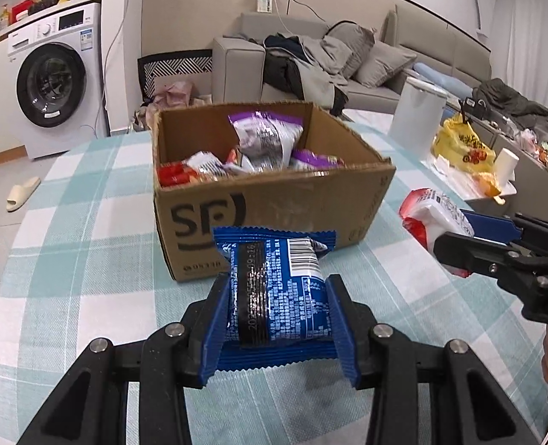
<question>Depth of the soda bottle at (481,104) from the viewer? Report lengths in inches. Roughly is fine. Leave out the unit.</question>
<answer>no soda bottle visible</answer>
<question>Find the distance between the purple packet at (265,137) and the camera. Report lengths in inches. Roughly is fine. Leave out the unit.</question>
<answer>9</answer>
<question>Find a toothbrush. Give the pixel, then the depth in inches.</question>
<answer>not in the image</answer>
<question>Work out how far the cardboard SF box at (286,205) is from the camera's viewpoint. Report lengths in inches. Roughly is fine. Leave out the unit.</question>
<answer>8</answer>
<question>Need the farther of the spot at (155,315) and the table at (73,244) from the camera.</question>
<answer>table at (73,244)</answer>
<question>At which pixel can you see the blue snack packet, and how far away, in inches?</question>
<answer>(274,278), 5 inches</answer>
